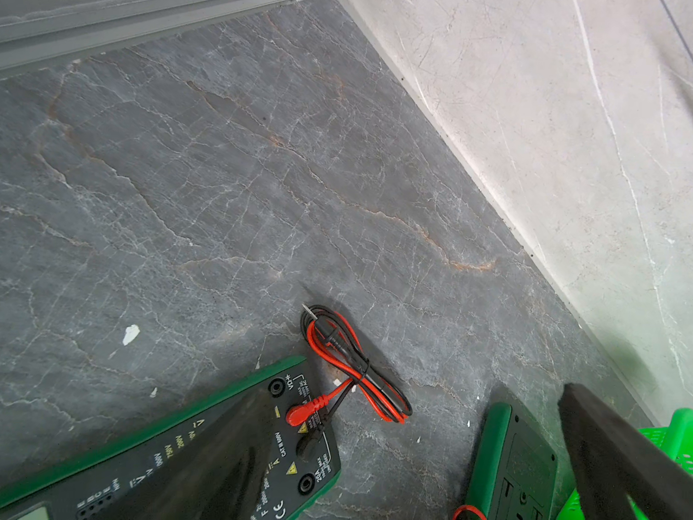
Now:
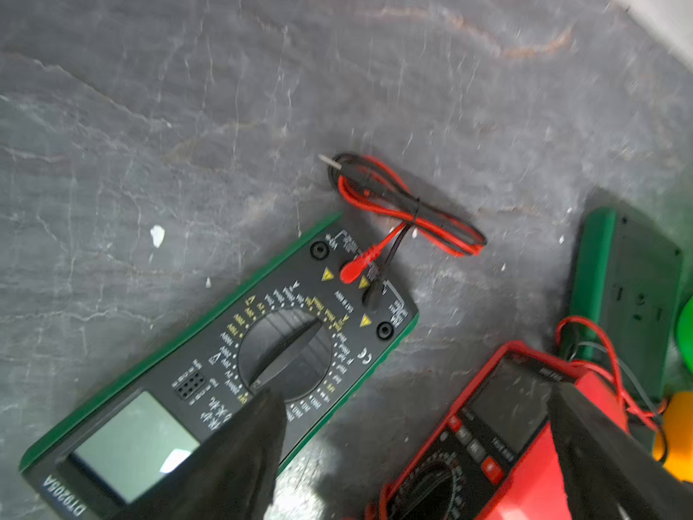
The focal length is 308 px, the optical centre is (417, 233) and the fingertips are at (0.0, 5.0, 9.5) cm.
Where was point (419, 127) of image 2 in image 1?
[380, 299]
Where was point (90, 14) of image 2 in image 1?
[173, 153]
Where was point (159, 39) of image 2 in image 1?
[215, 183]
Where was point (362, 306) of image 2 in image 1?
[295, 453]
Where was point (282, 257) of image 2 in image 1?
[242, 386]
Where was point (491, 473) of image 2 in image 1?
out of view
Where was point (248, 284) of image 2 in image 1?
[202, 405]
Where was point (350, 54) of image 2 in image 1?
[347, 234]
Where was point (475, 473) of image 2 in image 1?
out of view
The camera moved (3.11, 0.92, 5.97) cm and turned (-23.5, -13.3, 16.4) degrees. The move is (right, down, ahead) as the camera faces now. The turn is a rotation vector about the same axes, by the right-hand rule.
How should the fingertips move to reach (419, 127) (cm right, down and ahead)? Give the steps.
In image 1: (380, 299)
Lens distortion: small, but non-square pixels can throw off triangulation
Estimated depth ≈ 21.5 cm
Right of the camera ≈ 0.1 cm
Down from the camera ≈ -6.9 cm
Offset = (right, down, depth) - fingertips = (0.1, -6.9, 21.5) - (0.0, 5.0, 9.5) = (0.1, -11.9, 12.0) cm
Between the fingers? no
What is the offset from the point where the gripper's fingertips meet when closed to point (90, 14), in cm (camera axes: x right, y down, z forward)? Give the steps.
In image 1: (173, 153)
Lens distortion: small
With the camera's turn undone = (173, 153) rotated by (23.5, 13.3, -16.4) degrees = (218, 90)
Shift in x = 218 - 90 = 128 px
Pixels from centre = 218 - 417 = -199 px
Depth = (focal length × move right - pixels from centre × move ahead) / shift = (308 × 3.11 - (-199) × 5.97) / 128 = (957.88 - (-1188.03)) / 128 = 2145.91 / 128 = 16.8 cm
Right of the camera ≈ -18.0 cm
Down from the camera ≈ -11.2 cm
Offset = (right, down, depth) - fingertips = (-18.0, -11.2, 16.8) - (0.0, 5.0, 9.5) = (-18.0, -16.2, 7.3) cm
Between the fingers? no
